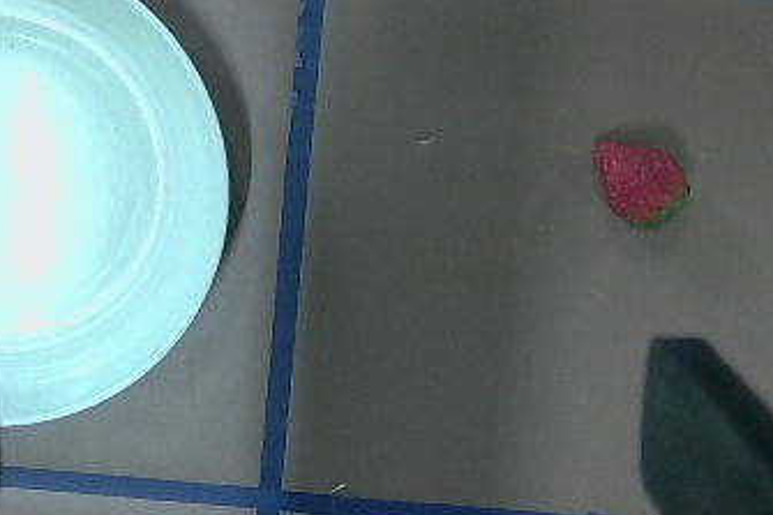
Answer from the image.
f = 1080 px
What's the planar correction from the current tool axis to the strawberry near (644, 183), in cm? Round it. Move 14 cm to the right and 4 cm down.
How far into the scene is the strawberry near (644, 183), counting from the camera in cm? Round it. That's 41 cm.
